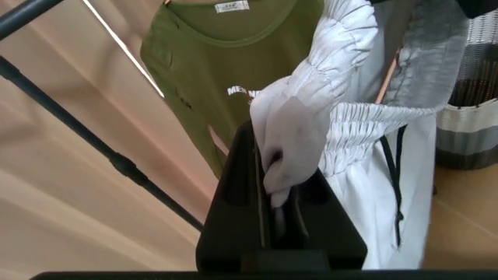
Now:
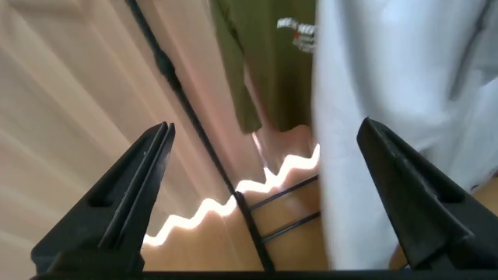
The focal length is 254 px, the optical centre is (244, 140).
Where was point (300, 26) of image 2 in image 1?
[250, 92]
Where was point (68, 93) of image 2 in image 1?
[37, 204]
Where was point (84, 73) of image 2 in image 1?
[48, 182]
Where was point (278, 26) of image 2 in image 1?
[230, 92]
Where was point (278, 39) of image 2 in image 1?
[231, 104]
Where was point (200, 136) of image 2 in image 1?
[181, 213]
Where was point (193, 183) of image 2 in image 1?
[192, 243]
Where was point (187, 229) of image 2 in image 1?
out of view
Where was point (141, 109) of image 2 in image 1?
[118, 194]
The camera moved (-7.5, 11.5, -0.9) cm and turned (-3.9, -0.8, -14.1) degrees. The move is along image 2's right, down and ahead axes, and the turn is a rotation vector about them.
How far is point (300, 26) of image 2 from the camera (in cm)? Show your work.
In image 1: (250, 92)
Lens distortion: small
Without the rotation = (250, 92) rotated by (3.9, 0.8, 14.1) degrees = (267, 77)
Shift in y = 77 - 26 = 51 px
Pixels from centre = 77 - 140 = -63 px
Depth = (focal length * move down - pixels from centre * move ahead) / shift = (254 * 11.5 - (-63) * (-0.9)) / 51 = (2921 - 56.7) / 51 = 2864.3 / 51 = 56.2 cm
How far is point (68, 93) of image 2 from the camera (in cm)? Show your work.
In image 1: (37, 204)
Lens distortion: small
Without the rotation = (37, 204) rotated by (3.9, 0.8, 14.1) degrees = (37, 135)
Shift in y = 135 - 93 = 42 px
Pixels from centre = 135 - 140 = -5 px
Depth = (focal length * move down - pixels from centre * move ahead) / shift = (254 * 11.5 - (-5) * (-0.9)) / 42 = (2921 - 4.5) / 42 = 2916.5 / 42 = 69.4 cm
